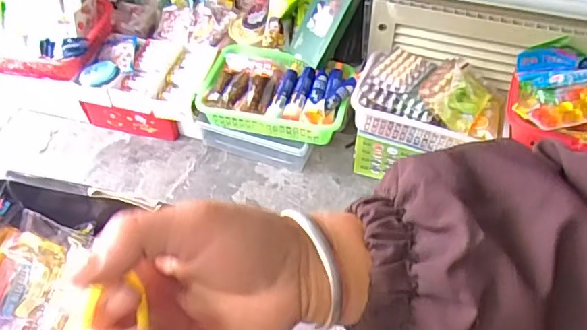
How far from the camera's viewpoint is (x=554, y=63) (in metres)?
0.89

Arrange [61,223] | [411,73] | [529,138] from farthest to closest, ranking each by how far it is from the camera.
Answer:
1. [411,73]
2. [529,138]
3. [61,223]

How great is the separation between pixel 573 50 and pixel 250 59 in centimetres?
57.6

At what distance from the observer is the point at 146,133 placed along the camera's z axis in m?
1.10

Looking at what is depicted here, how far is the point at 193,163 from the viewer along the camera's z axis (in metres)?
1.07

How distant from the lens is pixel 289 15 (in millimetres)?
1050

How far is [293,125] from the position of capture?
3.170ft

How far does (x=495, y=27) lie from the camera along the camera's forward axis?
938 mm

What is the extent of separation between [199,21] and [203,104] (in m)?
0.25

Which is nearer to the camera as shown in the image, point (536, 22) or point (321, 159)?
point (536, 22)

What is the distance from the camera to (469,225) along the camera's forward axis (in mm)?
246

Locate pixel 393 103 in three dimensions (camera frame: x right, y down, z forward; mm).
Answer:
(176, -108, 946)

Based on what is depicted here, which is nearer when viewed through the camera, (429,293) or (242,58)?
(429,293)

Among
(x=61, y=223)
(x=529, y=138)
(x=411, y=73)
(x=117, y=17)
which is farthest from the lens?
(x=117, y=17)

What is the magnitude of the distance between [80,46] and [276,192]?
451mm

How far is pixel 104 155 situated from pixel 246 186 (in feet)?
0.94

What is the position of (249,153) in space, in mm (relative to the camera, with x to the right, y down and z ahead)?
(-86, -23, 1070)

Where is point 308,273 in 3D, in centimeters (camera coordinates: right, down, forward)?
(0.7, 5.2, 25.8)

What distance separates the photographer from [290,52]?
1073 millimetres

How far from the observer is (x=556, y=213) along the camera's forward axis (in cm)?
25.9

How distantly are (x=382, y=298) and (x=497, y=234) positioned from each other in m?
0.06

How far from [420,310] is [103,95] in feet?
2.94
